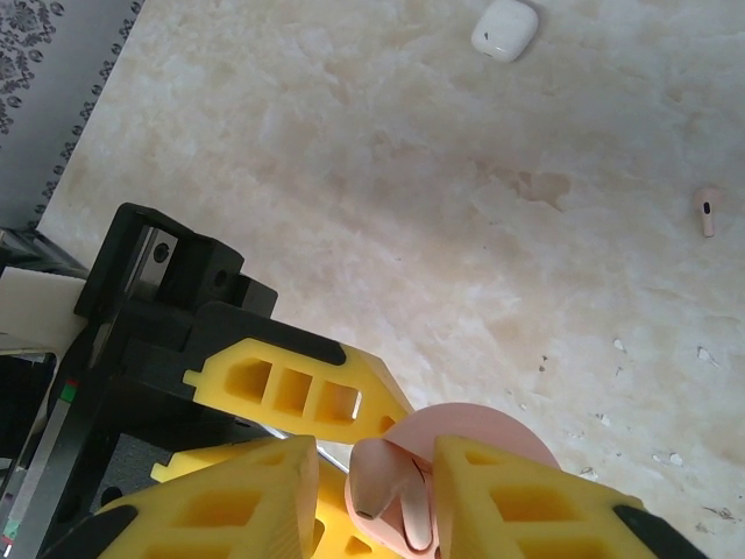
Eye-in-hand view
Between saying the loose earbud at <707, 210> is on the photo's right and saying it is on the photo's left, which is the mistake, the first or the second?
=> the second
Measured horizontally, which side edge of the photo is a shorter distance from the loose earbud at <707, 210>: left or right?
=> right
